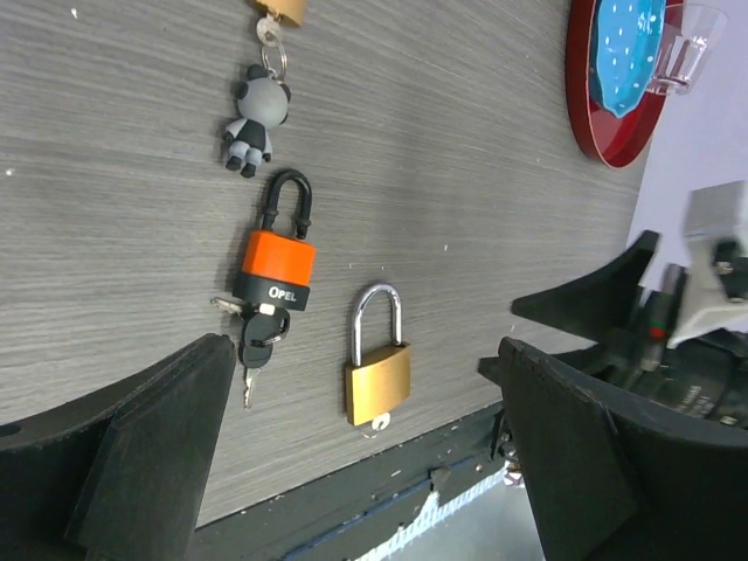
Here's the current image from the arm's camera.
If the photo is revealed on screen with a downward wipe, which of the panda keychain or the orange padlock @ [274, 277] shows up first?
the panda keychain

Suppose the brass padlock @ [378, 376] is to be moved into the panda keychain's column of the photo. Is the needed shift toward the right?
no

Measuring each object's horizontal distance from the right edge of the image, which is farther, the brass padlock @ [378, 376] or the panda keychain?
the panda keychain

In standard image coordinates, is the x value of the red plate @ [614, 140] greater than half the image width?
yes

